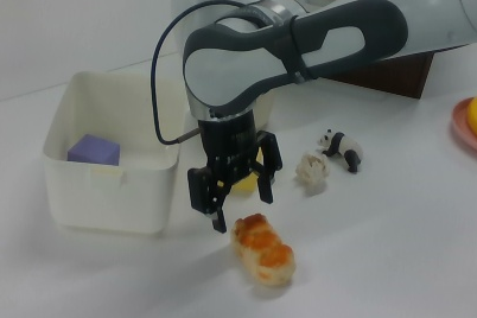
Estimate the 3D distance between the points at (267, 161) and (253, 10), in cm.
29.3
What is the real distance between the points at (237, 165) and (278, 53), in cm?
27.9
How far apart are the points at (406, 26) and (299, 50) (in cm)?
10.3
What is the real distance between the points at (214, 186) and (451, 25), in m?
0.425
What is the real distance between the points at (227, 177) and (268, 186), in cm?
8.7
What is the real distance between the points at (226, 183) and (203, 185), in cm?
3.5
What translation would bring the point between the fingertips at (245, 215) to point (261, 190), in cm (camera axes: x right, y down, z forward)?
2.5, -3.3, 2.1
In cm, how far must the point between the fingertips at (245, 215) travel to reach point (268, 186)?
5.2
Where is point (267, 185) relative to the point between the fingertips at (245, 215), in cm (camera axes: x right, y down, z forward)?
3.2, -4.1, 0.4
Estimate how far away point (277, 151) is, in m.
1.013
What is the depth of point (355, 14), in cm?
66.7
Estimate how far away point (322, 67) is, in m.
0.702
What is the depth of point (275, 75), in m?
0.729
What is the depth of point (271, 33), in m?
0.715
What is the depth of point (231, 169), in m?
0.957
